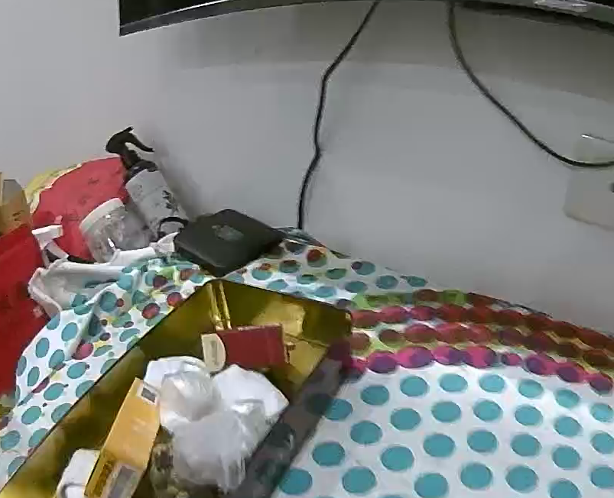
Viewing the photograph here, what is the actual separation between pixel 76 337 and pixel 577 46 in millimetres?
575

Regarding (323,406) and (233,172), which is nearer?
(323,406)

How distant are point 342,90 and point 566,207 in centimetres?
26.3

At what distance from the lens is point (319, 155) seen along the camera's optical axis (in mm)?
551

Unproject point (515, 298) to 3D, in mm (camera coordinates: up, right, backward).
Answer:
(-48, 226, -476)

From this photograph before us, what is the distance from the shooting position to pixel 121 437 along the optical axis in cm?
26.1

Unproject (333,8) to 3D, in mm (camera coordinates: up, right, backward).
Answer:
(263, 14, -464)

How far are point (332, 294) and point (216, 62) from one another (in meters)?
0.342

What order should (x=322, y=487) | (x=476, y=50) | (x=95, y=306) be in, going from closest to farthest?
(x=322, y=487) < (x=476, y=50) < (x=95, y=306)

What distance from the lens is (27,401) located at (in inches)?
15.79

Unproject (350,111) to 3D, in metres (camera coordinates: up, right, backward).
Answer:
(0.153, 0.042, -0.506)

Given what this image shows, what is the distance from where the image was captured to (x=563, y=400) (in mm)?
345

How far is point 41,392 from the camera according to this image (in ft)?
1.348

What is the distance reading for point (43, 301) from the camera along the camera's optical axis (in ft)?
1.757

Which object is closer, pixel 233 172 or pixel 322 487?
pixel 322 487

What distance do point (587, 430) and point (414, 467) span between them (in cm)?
15.3

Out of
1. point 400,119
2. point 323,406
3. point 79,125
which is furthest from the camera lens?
point 79,125

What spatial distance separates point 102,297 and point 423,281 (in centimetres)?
38.0

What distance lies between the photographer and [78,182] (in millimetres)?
705

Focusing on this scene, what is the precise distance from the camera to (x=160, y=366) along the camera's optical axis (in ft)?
1.161

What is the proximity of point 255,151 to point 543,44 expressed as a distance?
365 mm

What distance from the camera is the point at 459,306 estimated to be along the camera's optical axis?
0.475 metres

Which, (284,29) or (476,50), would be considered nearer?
(476,50)
